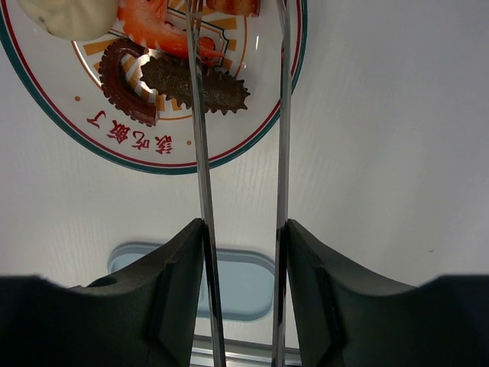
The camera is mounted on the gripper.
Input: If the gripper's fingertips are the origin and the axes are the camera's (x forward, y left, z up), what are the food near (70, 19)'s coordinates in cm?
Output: (2.4, 10.2, 11.7)
